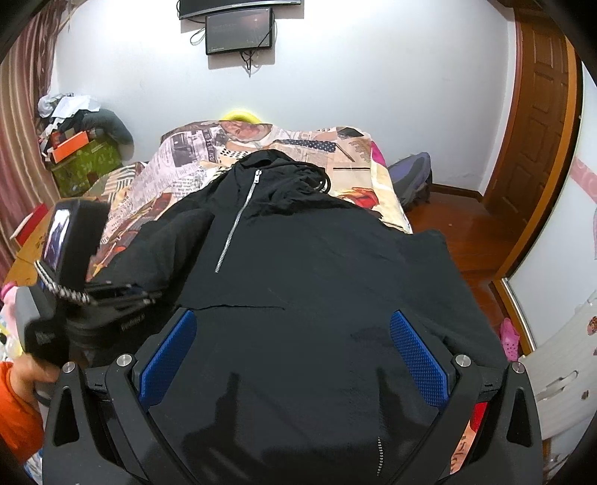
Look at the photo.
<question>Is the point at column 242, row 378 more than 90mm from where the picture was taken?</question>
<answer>Yes.</answer>
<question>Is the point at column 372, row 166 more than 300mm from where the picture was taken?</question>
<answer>Yes.</answer>
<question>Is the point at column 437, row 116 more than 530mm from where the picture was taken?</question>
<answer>Yes.</answer>
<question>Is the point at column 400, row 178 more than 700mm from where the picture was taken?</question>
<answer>Yes.</answer>
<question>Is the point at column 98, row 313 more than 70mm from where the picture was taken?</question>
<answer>Yes.</answer>
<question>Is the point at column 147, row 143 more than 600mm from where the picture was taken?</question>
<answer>Yes.</answer>
